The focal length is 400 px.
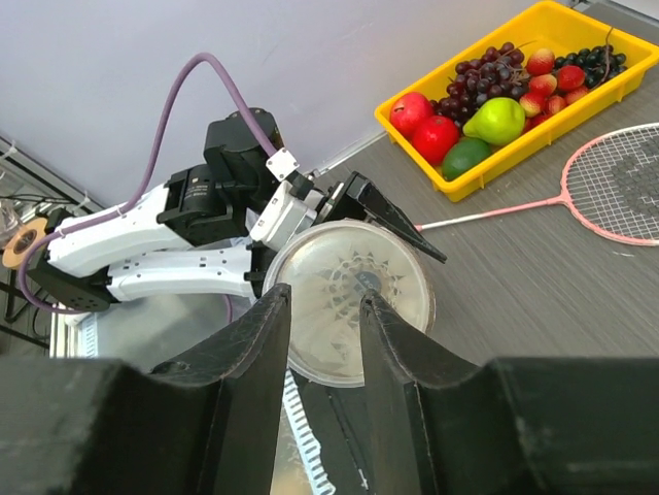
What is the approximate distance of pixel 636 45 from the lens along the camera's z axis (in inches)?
23.45

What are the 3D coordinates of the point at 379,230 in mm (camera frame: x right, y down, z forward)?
(20, -7, 169)

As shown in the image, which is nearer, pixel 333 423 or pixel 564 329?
pixel 564 329

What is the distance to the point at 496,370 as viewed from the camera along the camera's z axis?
0.04 meters

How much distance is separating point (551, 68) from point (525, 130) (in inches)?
3.89

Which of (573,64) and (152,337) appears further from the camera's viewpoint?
(152,337)

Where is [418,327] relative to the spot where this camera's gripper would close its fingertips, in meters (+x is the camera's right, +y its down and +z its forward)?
(0.038, 0.014, 0.011)

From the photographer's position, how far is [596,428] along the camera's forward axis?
1.23 inches

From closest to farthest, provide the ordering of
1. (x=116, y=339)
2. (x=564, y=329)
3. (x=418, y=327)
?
(x=418, y=327)
(x=564, y=329)
(x=116, y=339)

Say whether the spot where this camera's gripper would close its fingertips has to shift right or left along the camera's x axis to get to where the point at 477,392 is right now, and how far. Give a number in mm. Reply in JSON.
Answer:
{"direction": "right", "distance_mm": 18}

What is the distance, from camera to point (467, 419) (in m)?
0.04

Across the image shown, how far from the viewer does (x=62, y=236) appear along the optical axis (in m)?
0.47

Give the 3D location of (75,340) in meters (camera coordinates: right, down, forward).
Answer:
(-0.528, 0.193, 0.826)

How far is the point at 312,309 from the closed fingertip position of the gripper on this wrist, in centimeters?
2.3

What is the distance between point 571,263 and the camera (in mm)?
536

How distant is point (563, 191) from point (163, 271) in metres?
0.58

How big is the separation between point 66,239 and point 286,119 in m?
0.45

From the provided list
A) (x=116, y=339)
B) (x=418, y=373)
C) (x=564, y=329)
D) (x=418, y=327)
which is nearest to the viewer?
(x=418, y=373)

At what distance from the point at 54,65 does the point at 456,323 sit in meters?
0.67

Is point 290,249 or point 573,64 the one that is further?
point 573,64

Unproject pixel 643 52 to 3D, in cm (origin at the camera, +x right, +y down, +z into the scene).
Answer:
(46.1, -28.8, 59.0)

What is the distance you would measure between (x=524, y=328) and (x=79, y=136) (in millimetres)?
725

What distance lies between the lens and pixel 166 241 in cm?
44.8

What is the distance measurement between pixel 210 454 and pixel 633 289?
584 millimetres

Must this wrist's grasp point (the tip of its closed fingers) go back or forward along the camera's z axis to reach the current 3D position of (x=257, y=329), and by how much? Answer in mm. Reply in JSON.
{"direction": "back", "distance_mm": 50}

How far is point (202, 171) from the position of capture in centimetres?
43.2

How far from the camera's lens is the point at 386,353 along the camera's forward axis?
0.281ft
